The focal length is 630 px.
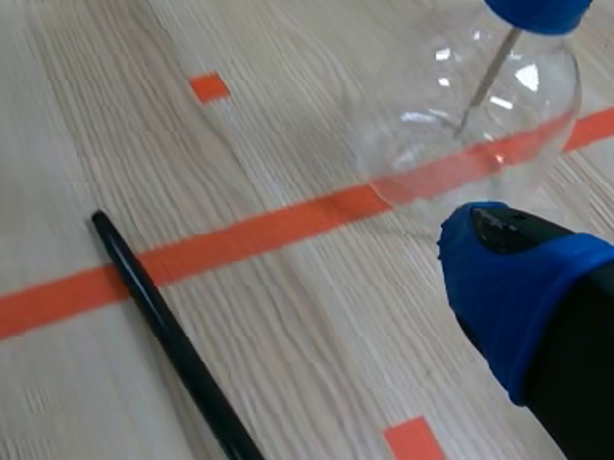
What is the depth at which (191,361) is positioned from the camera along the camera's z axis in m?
0.25

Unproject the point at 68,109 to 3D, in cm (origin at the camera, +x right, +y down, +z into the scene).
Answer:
(-12.8, -6.5, 32.4)

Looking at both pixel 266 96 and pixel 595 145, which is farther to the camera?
pixel 595 145

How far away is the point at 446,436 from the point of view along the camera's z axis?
0.884 feet

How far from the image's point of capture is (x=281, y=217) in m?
0.31

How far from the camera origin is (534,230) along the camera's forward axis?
0.10 meters

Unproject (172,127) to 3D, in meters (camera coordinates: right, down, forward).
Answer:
(-0.073, -0.055, 0.331)

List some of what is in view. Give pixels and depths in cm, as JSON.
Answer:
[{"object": "flask", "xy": [472, 96], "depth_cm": 26.9}, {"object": "rod", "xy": [207, 391], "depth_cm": 24.5}]

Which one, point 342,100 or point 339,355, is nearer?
point 339,355

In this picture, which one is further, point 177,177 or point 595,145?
point 595,145

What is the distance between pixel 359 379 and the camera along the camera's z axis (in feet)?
0.90

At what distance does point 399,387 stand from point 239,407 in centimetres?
7.0

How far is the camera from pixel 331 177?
334mm

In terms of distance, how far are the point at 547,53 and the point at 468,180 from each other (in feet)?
0.21

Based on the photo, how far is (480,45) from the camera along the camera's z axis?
26.5cm

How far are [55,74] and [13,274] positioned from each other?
0.13 m

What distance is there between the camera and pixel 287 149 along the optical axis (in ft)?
1.11

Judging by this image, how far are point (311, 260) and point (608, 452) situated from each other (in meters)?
0.22
